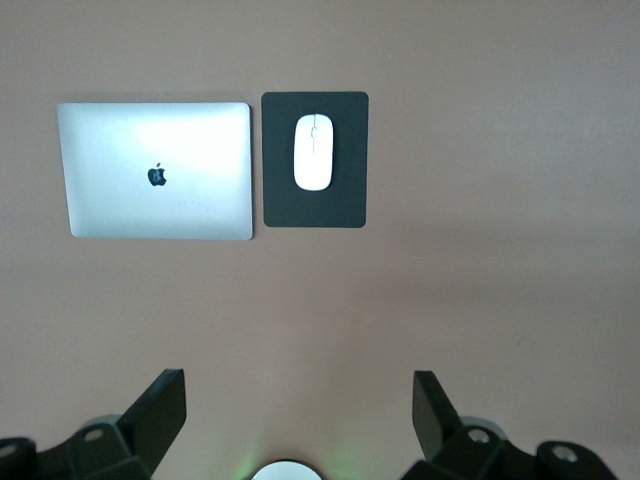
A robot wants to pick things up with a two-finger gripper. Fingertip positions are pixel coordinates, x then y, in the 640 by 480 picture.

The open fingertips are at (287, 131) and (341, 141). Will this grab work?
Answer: Yes

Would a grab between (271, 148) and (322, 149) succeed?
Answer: No

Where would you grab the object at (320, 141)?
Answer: [[289, 152], [338, 153]]

